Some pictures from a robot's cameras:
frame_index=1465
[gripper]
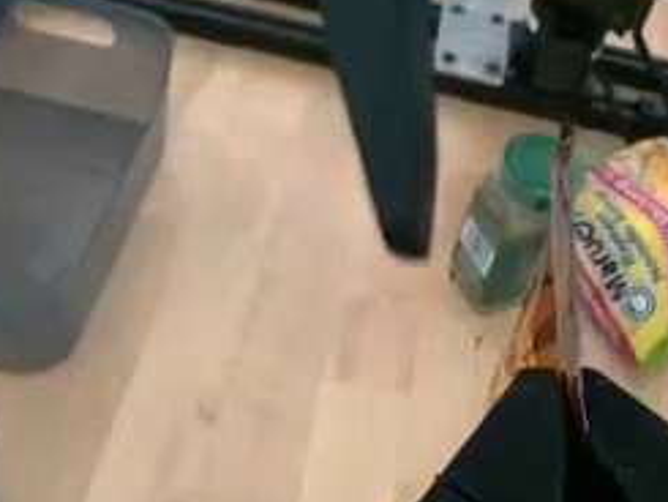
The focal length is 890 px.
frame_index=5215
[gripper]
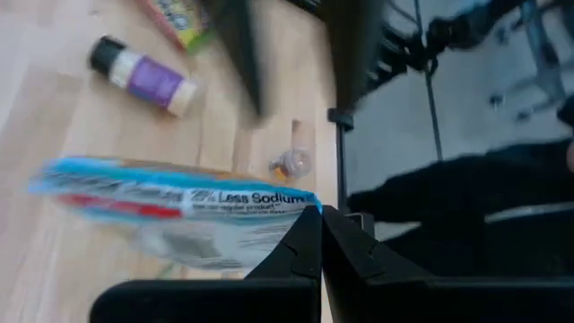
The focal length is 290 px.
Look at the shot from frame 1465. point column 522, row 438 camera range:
83 millimeters
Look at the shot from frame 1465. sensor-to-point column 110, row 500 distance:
425 millimeters
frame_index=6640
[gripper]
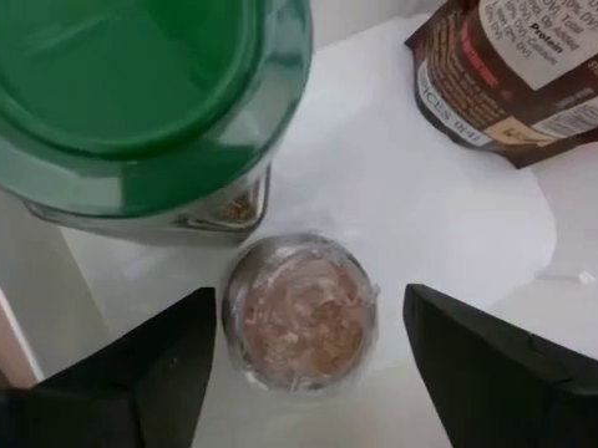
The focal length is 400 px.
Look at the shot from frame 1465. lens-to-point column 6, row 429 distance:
442 millimeters
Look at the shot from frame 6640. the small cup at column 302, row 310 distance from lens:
92 millimeters
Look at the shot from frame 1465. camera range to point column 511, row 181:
434 millimeters
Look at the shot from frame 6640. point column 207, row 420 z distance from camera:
143 millimeters
